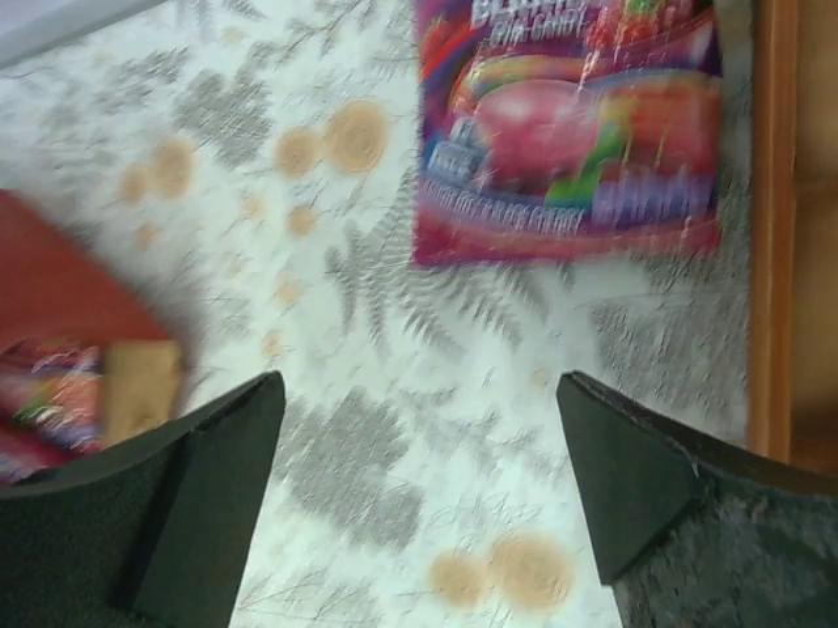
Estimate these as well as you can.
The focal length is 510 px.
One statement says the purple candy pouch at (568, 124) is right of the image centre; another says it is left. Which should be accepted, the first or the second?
the first
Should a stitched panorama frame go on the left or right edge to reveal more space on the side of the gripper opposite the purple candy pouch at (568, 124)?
left
